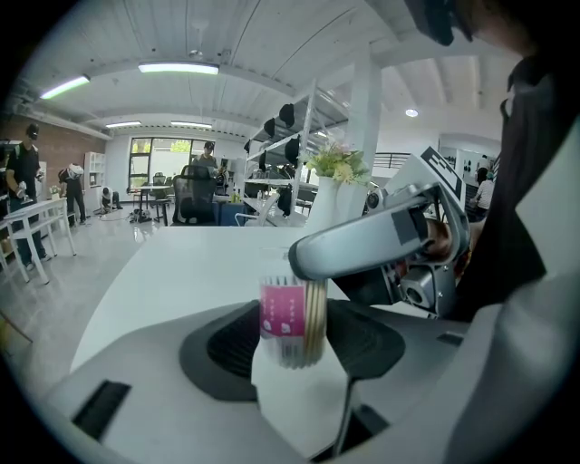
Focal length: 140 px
Input: Give a pixel on a white tabletop, and its distance along the optical axis in centimeters.
Output: column 173, row 273, 21.7 cm
Input: In terms of depth, which comes first from the camera: pixel column 325, row 130 or pixel column 210, row 188?
Output: Should be pixel column 325, row 130.
